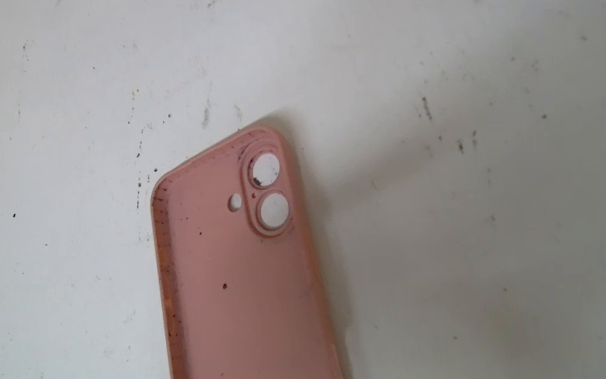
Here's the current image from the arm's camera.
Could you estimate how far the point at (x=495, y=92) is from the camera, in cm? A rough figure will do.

15 cm

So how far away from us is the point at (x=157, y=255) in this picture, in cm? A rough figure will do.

18 cm

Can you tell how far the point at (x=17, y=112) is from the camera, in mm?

270 mm

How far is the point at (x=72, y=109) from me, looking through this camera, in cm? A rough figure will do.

24 cm

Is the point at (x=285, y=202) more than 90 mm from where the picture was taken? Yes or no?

yes

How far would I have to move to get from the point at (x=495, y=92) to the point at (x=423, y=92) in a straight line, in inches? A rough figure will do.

1 in

